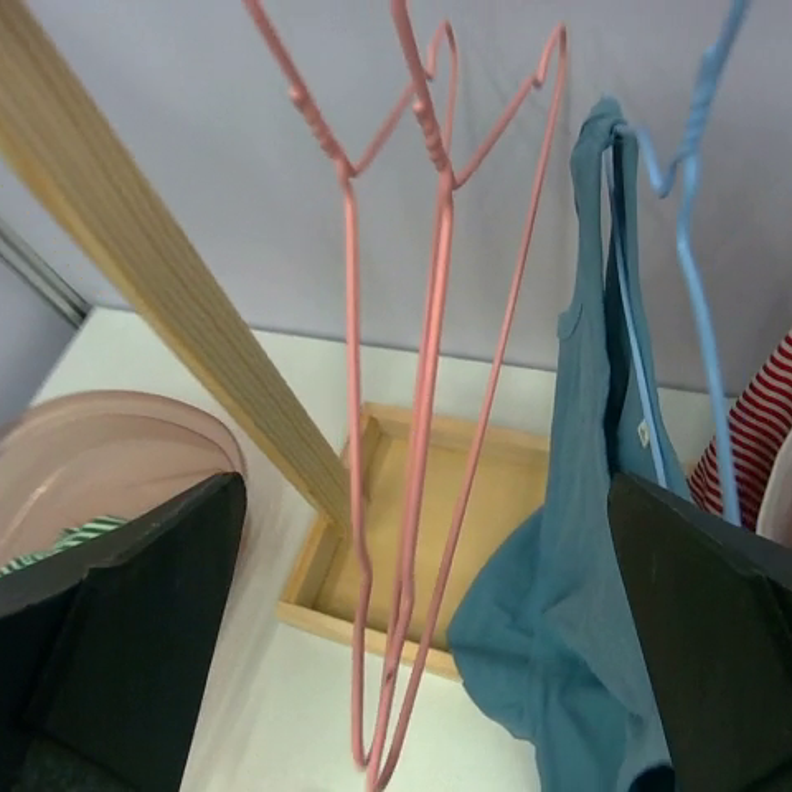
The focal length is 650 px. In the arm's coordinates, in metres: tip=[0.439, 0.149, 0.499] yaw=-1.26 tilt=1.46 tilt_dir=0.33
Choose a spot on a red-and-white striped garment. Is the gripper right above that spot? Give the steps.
Red-and-white striped garment: at (768, 408)
Spot straight below the gripper: (531, 726)
Gap right in the picture ~ 0.176 m
Gap up in the picture ~ 0.160 m
Picture right, in the arm's axes = (cos(yaw), sin(yaw)) = (cos(-1.26), sin(-1.26)) = (0.306, -0.952)
Picture up, in the arm's axes = (-sin(yaw), cos(yaw)) = (0.952, 0.306)
Move = gap right * picture right + gap up * picture up = 0.176 * (0.306, -0.952) + 0.160 * (0.952, 0.306) = (0.206, -0.119) m
Target = tip + move = (0.439, 0.149) + (0.206, -0.119) = (0.645, 0.030) m
Distance to move = sqrt(0.206**2 + (-0.119)**2) = 0.238 m
Lined up (within 0.02 m)? 0.238 >= 0.02, so no
